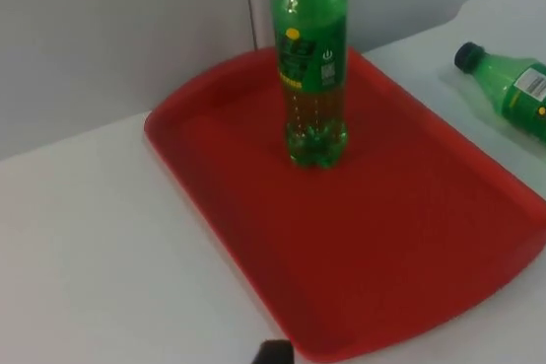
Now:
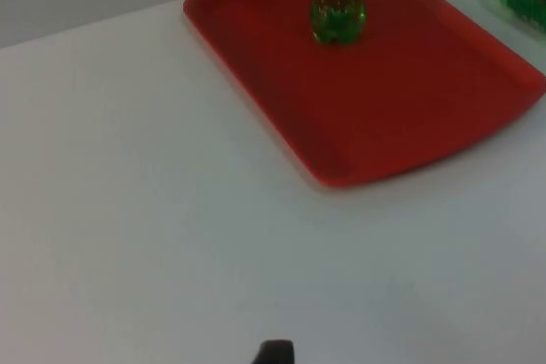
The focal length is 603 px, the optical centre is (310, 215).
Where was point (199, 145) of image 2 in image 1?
[161, 307]
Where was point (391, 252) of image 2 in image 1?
out of view
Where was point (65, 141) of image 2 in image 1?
[3, 307]
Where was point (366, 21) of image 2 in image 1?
[348, 138]
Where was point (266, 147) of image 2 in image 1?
[240, 306]
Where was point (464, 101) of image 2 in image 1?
[465, 238]
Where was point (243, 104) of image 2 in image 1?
[213, 247]
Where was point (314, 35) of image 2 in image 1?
[291, 157]
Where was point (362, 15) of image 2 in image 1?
[343, 134]
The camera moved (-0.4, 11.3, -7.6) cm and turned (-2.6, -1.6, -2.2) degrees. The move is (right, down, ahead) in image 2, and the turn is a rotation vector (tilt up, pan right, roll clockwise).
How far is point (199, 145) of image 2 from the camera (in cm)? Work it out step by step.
Same point in image 1: (161, 307)
Lens distortion: small
With the camera's turn undone = (161, 307) rotated by (2.6, 1.6, 2.2) degrees = (177, 273)
Shift in y = 273 - 145 = 128 px
Pixels from centre = 273 - 215 = 58 px
Depth = (focal length * move down - pixels from centre * move ahead) / shift = (603 * 11.3 - 58 * (-7.6)) / 128 = (6813.9 - (-440.8)) / 128 = 7254.7 / 128 = 56.7 cm
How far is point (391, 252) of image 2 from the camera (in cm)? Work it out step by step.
Same point in image 1: out of view, so can't triangulate
Depth ≈ 48.2 cm
